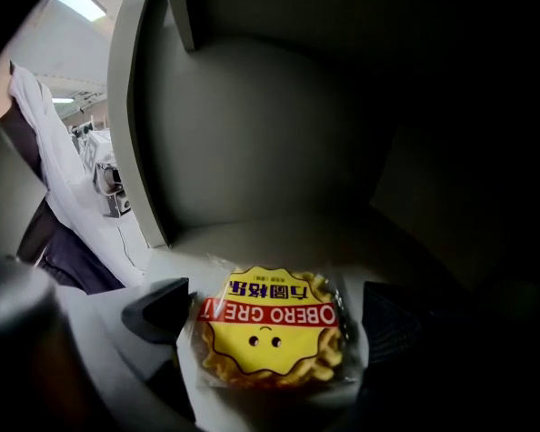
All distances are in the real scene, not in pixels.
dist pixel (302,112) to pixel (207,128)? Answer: 104 mm
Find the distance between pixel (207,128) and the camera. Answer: 113 mm
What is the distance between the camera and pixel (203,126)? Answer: 111 mm
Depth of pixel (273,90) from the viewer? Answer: 110 mm
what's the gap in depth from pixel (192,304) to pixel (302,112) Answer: 37 mm
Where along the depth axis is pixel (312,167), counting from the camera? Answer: 181 mm
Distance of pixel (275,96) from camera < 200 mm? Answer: Yes
